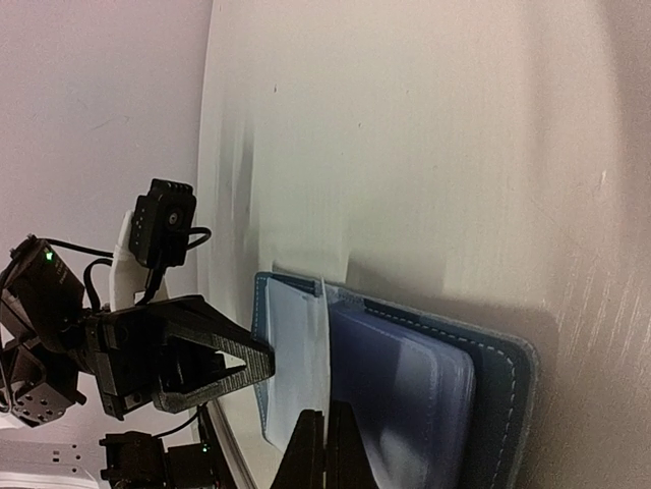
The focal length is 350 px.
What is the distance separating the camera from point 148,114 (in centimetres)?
46.1

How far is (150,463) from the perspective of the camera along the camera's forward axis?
0.330 meters

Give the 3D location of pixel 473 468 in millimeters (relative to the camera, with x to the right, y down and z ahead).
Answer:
(35, 50, 62)

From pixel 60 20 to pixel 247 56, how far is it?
1.384 feet

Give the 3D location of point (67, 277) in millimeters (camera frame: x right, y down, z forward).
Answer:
(-186, 24, 213)

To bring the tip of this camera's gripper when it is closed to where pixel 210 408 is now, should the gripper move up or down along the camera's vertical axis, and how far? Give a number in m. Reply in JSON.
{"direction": "down", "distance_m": 0.178}

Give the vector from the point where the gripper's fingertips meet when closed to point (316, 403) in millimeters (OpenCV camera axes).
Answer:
(0, 7, 28)

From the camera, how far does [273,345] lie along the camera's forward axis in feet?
0.569

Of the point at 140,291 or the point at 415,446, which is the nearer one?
the point at 415,446

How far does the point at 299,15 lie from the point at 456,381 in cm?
17.2

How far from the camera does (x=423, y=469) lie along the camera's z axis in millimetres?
71

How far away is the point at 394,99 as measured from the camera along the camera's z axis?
94mm

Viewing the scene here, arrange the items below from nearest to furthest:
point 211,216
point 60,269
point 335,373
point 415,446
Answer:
point 415,446 → point 335,373 → point 60,269 → point 211,216

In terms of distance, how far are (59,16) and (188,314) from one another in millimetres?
543

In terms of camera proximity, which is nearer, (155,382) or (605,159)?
(605,159)

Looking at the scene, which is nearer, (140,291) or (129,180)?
(140,291)

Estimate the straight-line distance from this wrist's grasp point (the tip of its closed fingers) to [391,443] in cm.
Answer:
2.3

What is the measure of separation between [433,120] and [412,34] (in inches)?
1.11

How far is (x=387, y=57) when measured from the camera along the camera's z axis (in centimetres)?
9.5

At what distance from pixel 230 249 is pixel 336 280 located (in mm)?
186

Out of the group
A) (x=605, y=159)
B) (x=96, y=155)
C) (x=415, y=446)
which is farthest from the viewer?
(x=96, y=155)

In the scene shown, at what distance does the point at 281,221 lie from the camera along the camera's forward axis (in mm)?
179

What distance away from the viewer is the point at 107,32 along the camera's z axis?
405 millimetres

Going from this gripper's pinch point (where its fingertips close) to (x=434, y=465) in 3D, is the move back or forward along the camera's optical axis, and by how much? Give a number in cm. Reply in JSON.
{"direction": "back", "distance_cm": 2.6}

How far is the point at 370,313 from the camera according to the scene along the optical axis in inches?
4.09

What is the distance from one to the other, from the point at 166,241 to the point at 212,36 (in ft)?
1.208

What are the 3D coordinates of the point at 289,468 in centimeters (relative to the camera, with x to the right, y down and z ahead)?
(-0.6, 4.7, 6.3)
